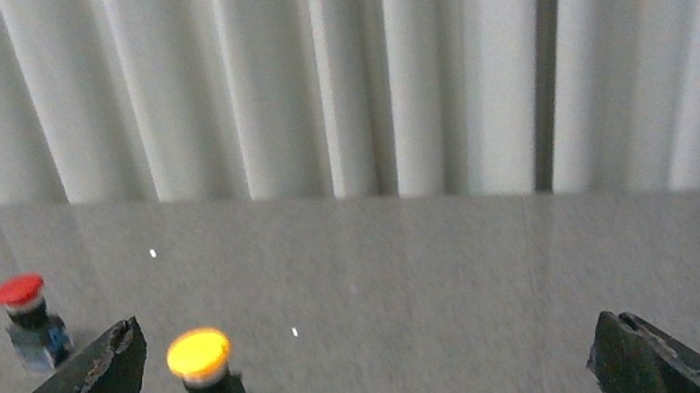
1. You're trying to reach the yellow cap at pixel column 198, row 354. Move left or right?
left
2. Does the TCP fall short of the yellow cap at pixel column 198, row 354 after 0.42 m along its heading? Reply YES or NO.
NO
